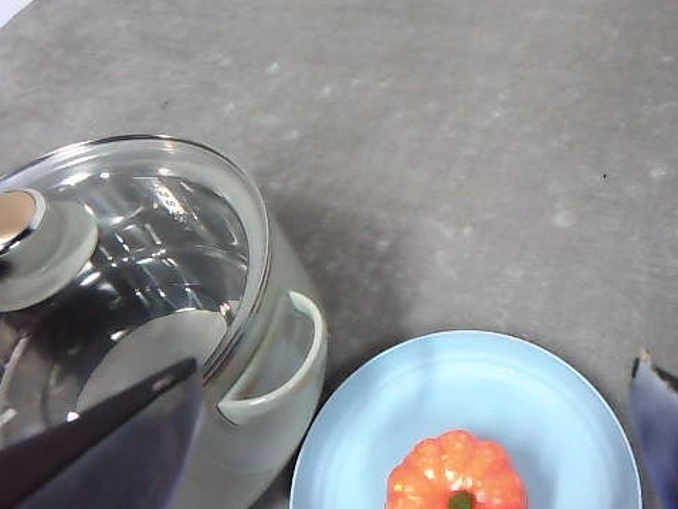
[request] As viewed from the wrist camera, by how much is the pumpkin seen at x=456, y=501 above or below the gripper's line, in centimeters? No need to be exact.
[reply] 16 cm down
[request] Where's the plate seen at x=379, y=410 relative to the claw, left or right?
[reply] Left
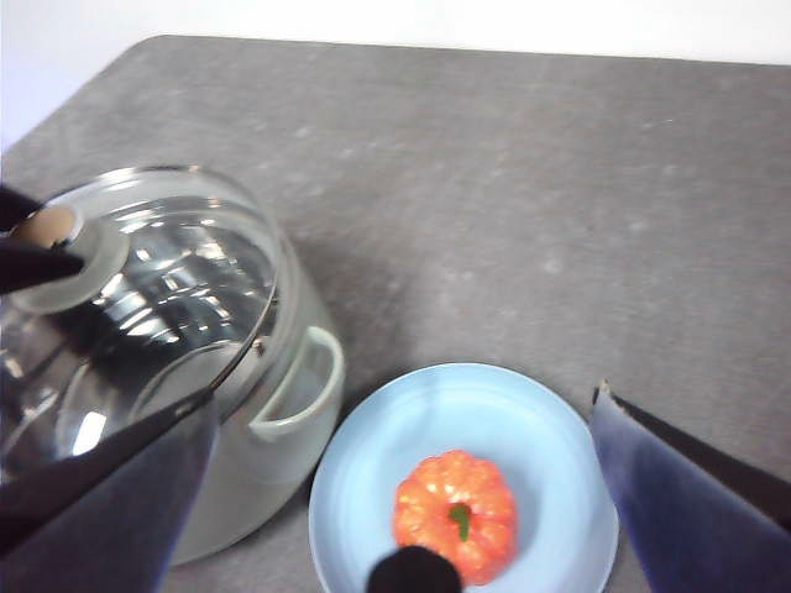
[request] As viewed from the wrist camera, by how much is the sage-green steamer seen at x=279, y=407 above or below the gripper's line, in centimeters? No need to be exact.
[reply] 11 cm down
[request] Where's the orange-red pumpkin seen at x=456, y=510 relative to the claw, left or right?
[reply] Right
